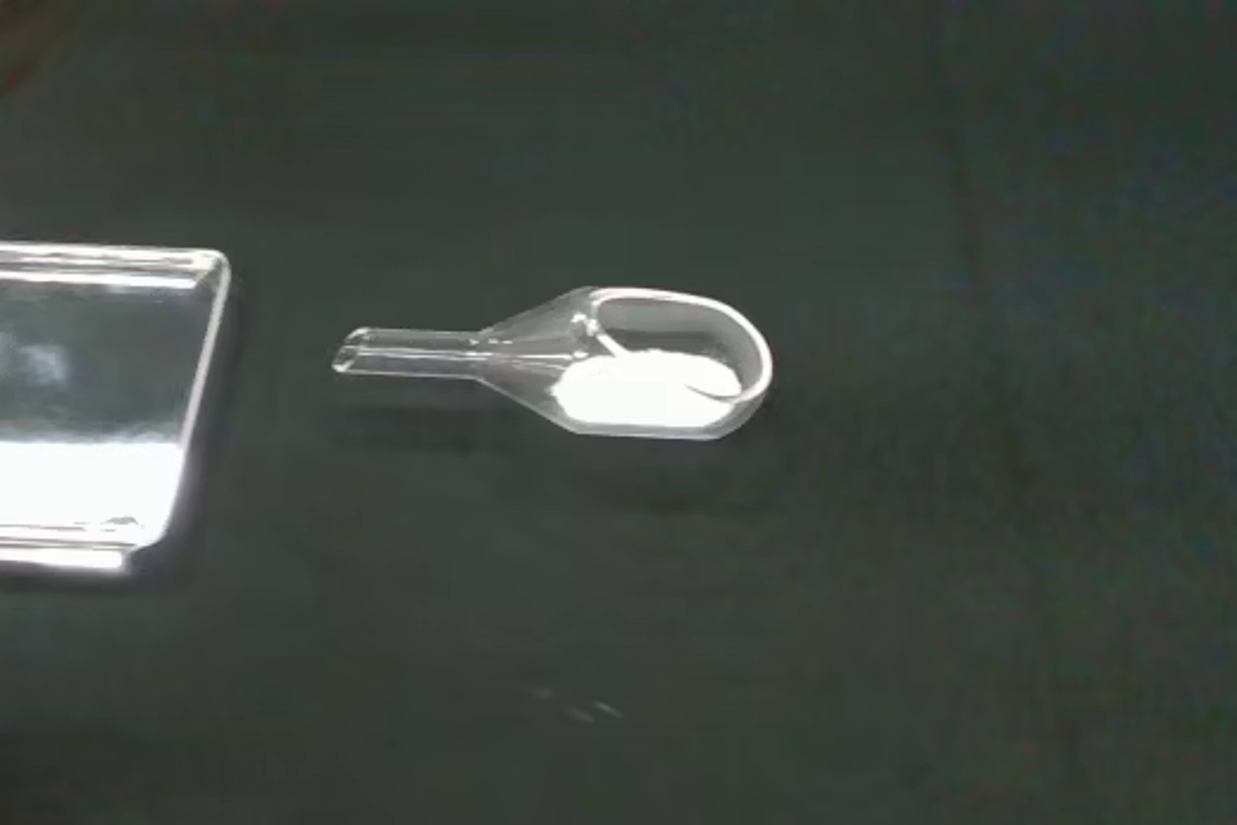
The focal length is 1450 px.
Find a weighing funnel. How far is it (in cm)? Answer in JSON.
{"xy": [532, 363], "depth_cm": 35.6}
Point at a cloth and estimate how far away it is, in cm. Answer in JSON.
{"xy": [785, 788], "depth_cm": 30.4}
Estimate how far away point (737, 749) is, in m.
0.309
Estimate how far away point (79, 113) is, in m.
0.431
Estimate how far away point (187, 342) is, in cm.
37.6
